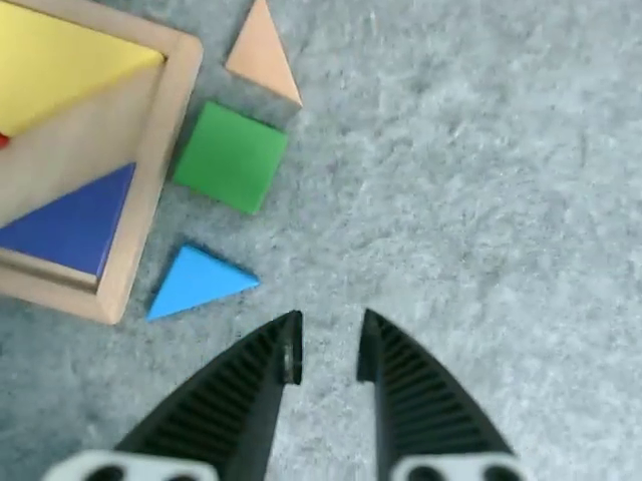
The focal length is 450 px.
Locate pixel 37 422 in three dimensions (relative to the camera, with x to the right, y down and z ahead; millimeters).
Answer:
(-124, 76, 190)

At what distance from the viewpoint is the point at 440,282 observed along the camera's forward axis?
199 mm

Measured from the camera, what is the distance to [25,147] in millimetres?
185

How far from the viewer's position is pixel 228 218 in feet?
0.632

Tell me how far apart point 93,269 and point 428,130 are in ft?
0.494

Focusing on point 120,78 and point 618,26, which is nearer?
point 120,78

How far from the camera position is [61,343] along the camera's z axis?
189 mm

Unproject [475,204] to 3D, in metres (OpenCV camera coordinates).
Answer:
(0.063, -0.016, 0.199)

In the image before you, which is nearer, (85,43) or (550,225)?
(85,43)

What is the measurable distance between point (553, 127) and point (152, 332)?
19.5 centimetres

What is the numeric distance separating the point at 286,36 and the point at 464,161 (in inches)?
3.68

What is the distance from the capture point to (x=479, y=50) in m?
0.198

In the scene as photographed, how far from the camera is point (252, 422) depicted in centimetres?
8.7

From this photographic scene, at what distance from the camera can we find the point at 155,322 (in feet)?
0.629

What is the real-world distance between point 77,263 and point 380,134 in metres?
0.135

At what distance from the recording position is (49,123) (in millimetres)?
185

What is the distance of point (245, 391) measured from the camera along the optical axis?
9.4 cm

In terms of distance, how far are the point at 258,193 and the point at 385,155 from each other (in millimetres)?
57

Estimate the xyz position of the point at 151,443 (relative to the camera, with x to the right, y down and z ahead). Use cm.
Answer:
(-3.1, 3.5, 7.9)
